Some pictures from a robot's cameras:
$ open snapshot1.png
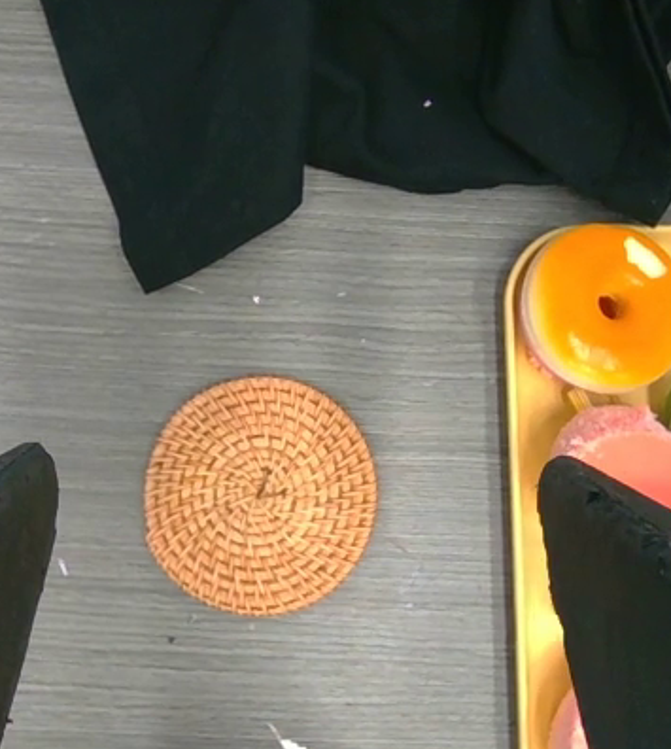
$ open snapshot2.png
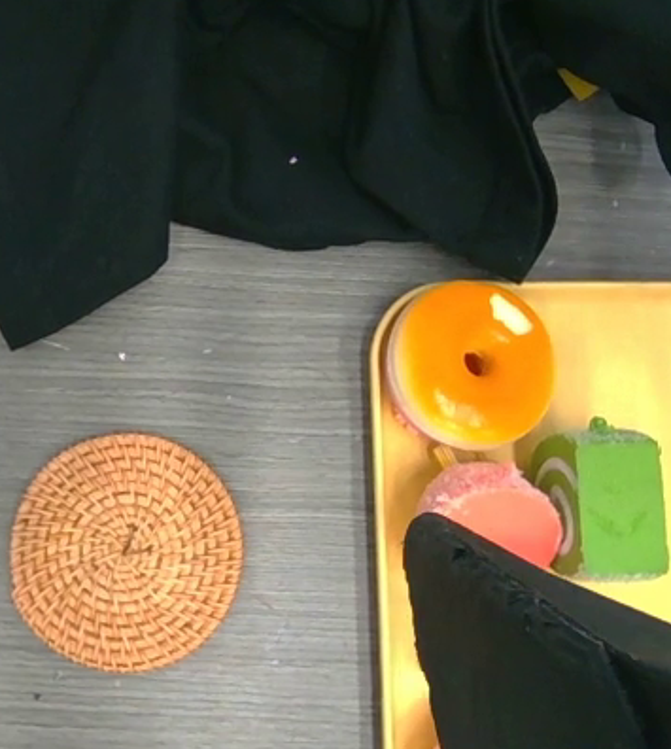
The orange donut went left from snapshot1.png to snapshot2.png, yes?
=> Yes
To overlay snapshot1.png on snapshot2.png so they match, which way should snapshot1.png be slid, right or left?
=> Left
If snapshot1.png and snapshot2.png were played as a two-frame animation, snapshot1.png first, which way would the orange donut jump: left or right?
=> Left
